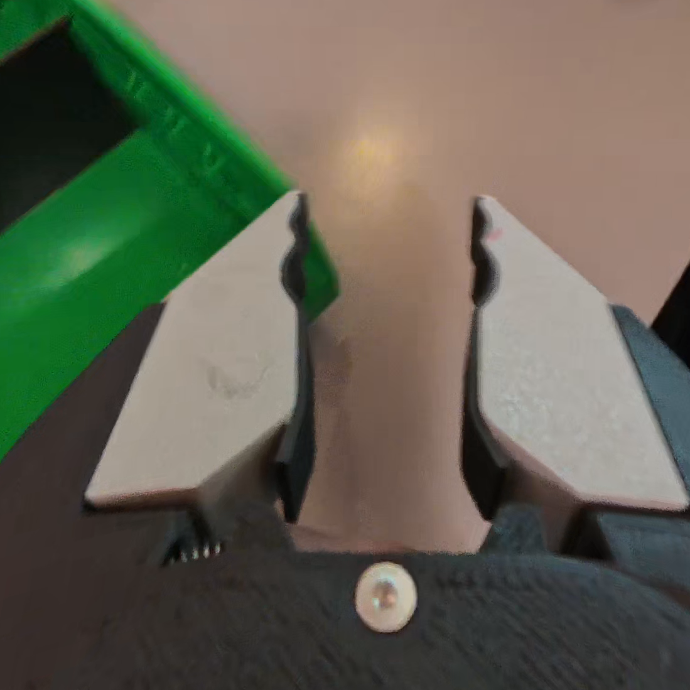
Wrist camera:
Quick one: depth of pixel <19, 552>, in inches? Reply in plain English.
The estimated depth of pixel <19, 552> from the camera is 2.6 in.
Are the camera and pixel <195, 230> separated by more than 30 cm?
nope
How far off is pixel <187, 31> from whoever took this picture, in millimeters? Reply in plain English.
The distance from the camera to pixel <187, 31> is 276 mm.
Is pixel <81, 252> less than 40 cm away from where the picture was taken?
yep
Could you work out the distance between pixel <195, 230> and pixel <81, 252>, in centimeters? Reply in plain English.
The distance of pixel <195, 230> from pixel <81, 252> is about 5.6 cm.
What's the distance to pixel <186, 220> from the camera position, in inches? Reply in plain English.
Pixel <186, 220> appears at a camera distance of 10.1 in.
